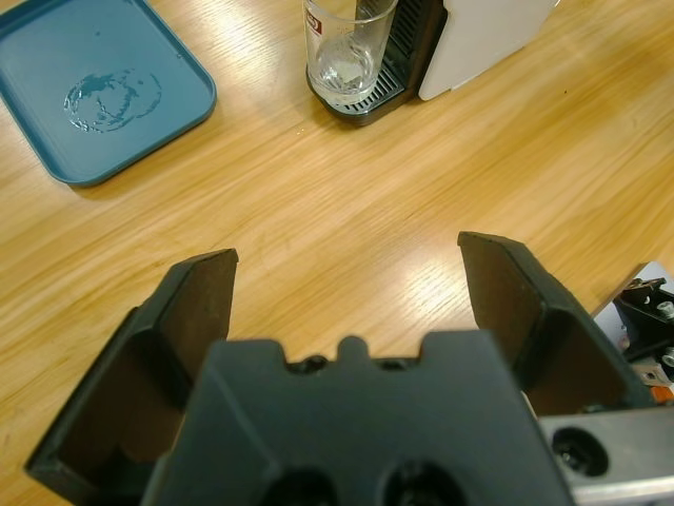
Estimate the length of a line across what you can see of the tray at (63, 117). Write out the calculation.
True size ≈ 17.2 cm
Opposite edges: (15, 120), (169, 28)
Apparent size = √((169 − 15)² + (120 − 28)²) = 179 px
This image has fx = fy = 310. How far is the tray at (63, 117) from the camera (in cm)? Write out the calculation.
Distance = focal length × true size / apparent size = 310 × 17.2 / 179 = 29.8 cm
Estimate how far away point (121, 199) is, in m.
0.28
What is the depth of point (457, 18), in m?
0.24
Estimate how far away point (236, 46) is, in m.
0.33
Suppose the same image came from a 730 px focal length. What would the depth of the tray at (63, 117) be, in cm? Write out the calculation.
Distance = focal length × true size / apparent size = 730 × 17.2 / 179 = 70.1 cm
